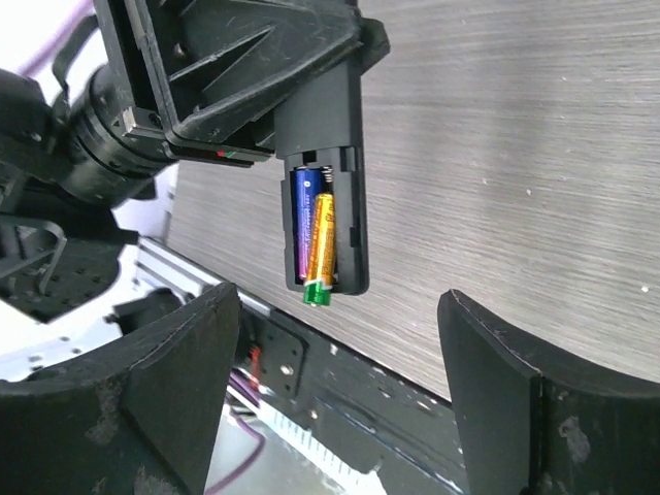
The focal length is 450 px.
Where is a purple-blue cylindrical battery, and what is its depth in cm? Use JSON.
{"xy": [309, 179], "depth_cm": 17.2}
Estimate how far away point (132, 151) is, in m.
0.224
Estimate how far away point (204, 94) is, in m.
0.185
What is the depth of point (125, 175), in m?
0.243
